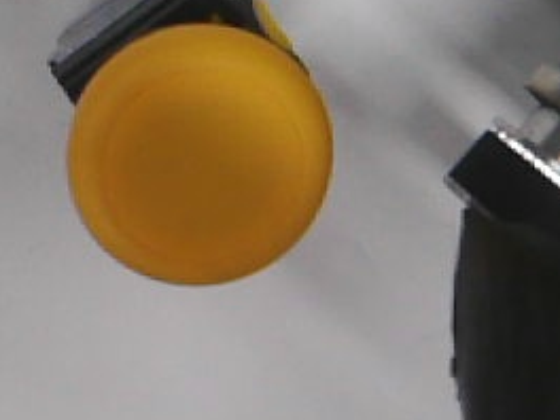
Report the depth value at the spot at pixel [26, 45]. About 209 mm from the camera.
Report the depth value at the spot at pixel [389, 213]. About 236 mm from the camera.
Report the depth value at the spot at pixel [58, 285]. About 229 mm from the camera.
